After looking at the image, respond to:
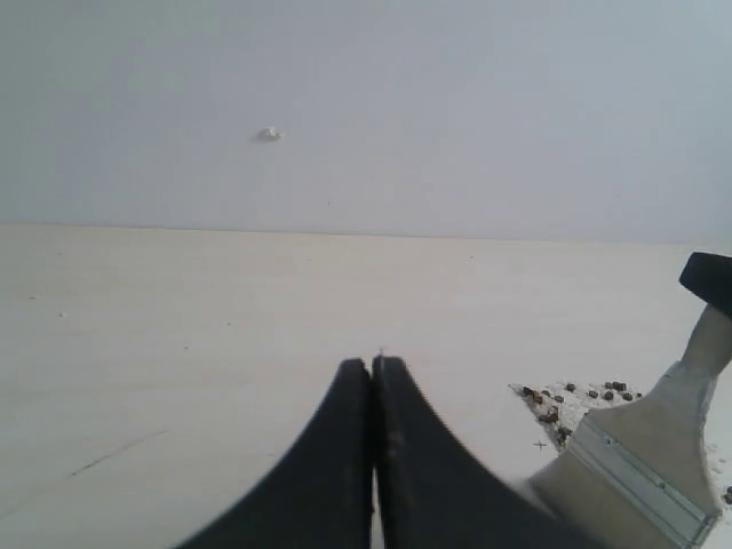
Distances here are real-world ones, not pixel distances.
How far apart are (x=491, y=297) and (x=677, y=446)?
1.194ft

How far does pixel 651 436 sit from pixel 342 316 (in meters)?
0.313

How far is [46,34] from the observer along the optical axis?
52.3cm

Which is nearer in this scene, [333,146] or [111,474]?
[111,474]

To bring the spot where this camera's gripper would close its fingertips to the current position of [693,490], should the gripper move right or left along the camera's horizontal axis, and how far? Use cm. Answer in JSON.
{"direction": "right", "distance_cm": 15.9}

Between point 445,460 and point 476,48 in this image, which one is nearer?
point 445,460

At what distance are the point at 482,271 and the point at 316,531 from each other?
0.662 meters

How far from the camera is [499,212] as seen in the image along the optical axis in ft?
2.561

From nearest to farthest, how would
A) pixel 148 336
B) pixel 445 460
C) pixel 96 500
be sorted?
pixel 445 460 < pixel 96 500 < pixel 148 336

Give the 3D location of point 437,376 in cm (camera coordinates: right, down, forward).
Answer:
(6.4, 11.2, 49.3)

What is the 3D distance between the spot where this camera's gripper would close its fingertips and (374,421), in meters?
0.025

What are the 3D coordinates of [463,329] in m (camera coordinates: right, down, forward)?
(0.101, 0.083, 0.572)

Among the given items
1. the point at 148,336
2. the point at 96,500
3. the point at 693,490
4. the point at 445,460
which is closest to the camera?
the point at 445,460

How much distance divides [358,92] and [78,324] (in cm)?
36.9

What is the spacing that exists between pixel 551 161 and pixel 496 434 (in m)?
0.438

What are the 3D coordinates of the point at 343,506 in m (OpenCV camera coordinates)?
(-0.002, 0.030, 0.067)

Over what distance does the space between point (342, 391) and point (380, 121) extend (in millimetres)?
586

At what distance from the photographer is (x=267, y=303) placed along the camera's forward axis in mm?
551

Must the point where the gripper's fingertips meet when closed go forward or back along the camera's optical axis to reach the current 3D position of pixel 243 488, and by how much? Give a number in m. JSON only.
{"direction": "forward", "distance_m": 0.234}

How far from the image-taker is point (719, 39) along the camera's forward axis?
72.9 centimetres

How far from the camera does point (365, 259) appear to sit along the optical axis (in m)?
0.679

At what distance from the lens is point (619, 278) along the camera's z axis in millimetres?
763

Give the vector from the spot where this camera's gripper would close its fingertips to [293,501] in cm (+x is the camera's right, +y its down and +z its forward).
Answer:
(-1.0, -0.1, -5.1)

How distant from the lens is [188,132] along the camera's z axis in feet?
1.983

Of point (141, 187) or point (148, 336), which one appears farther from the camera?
point (141, 187)

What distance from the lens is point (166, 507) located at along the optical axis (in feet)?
1.092

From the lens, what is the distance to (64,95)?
1.816 ft
